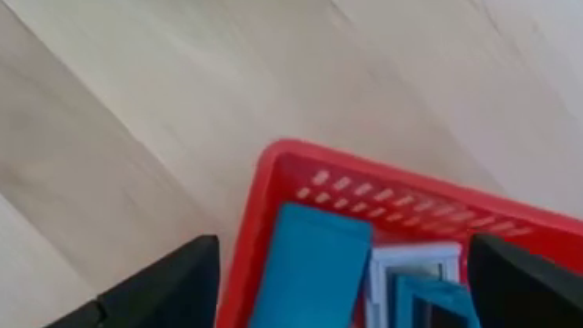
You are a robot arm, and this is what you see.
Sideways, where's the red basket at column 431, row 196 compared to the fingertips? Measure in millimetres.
right by 29 mm

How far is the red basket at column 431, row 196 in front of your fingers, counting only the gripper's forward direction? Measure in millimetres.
46 mm

